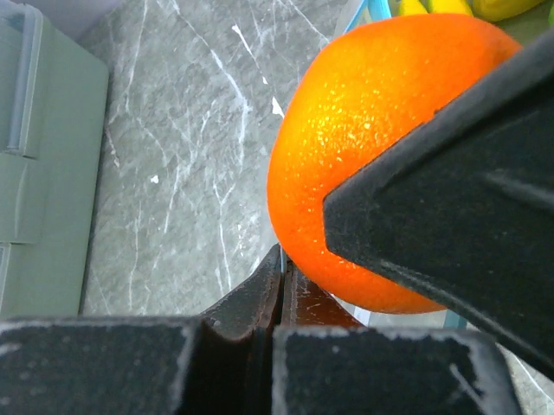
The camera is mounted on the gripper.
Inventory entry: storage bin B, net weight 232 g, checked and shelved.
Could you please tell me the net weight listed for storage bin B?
232 g
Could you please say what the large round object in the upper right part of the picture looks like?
It looks like an orange, either a real fruit or an imitation one.
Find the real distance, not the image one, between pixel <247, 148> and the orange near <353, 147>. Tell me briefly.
Somewhere around 35.2 centimeters.
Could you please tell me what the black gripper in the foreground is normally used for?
It is normally used for grasping and picking up objects.
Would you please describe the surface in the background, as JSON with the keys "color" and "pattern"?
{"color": "grey", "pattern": "marble-like with white veins"}
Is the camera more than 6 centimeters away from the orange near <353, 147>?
Yes
